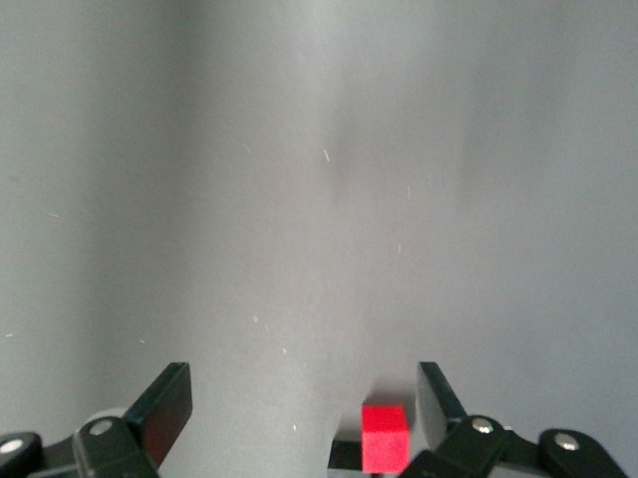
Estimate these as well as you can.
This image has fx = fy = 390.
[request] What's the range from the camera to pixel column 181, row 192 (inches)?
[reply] It's about 12.5 in away.
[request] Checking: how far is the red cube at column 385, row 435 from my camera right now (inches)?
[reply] Close to 11.7 in.
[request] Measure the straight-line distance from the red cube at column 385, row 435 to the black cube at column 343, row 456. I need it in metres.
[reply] That's roughly 0.051 m.
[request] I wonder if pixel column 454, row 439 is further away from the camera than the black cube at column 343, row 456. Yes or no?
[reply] No.
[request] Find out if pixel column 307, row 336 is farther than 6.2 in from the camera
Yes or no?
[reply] Yes.
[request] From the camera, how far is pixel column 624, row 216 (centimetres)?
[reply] About 28.3 cm from the camera.
